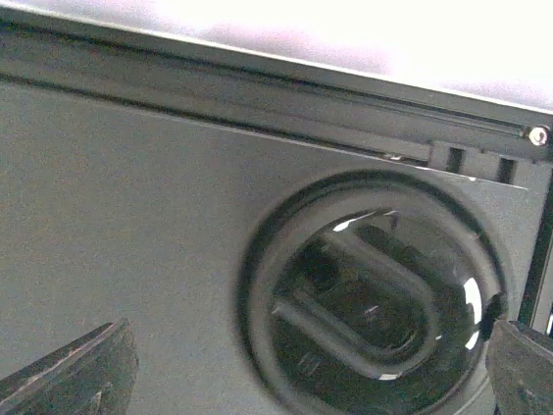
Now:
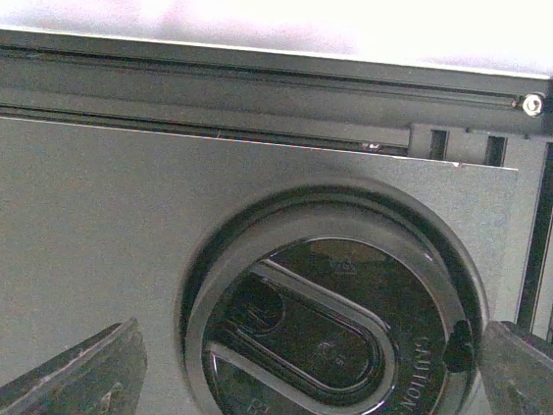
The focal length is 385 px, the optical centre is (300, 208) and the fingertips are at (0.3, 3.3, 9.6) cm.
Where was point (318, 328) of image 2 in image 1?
[369, 294]
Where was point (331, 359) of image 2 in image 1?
[378, 323]
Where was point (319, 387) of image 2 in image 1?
[364, 348]
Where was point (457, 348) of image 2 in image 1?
[490, 319]
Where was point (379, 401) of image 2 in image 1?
[417, 365]
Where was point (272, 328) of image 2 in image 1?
[328, 291]
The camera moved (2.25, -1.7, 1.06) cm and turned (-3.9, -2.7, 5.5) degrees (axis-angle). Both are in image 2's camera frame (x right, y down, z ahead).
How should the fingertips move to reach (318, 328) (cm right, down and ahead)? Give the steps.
In image 1: (369, 294)
Lens distortion: small
With the camera's turn undone = (369, 294) rotated by (3.9, 2.7, -5.5) degrees = (394, 260)
Disparity in x = 394 - 318 = 76 px
Pixels from centre = 394 - 300 = 94 px
Depth = (focal length * move right - pixels from centre * move ahead) / disparity = (385 * 2.25 - 94 * 1.06) / 76 = (866.25 - 99.64) / 76 = 766.61 / 76 = 10.1 cm
Right of the camera = (x - centre x) * depth / focal length = (318 - 300) * 10.1 / 385 = 0.5 cm
Down from the camera = (y - centre y) * depth / focal length = (328 - 208) * 10.1 / 385 = 3.1 cm
From the fingertips = (right, down, depth) - fingertips = (0.5, 3.1, 10.1) - (0.3, 3.3, 9.6) = (0.2, -0.2, 0.5) cm
Between the fingers? maybe
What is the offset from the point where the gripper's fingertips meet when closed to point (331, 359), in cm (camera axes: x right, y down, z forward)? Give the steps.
In image 1: (378, 323)
Lens distortion: small
With the camera's turn undone = (378, 323) rotated by (3.9, 2.7, -5.5) degrees = (405, 287)
Disparity in x = 405 - 331 = 74 px
Pixels from centre = 405 - 300 = 105 px
Depth = (focal length * move right - pixels from centre * move ahead) / disparity = (385 * 2.25 - 105 * 1.06) / 74 = (866.25 - 111.3) / 74 = 754.95 / 74 = 10.2 cm
Right of the camera = (x - centre x) * depth / focal length = (331 - 300) * 10.2 / 385 = 0.8 cm
Down from the camera = (y - centre y) * depth / focal length = (359 - 208) * 10.2 / 385 = 4.0 cm
From the fingertips = (right, down, depth) - fingertips = (0.8, 4.0, 10.2) - (0.3, 3.3, 9.6) = (0.5, 0.7, 0.6) cm
Between the fingers? yes
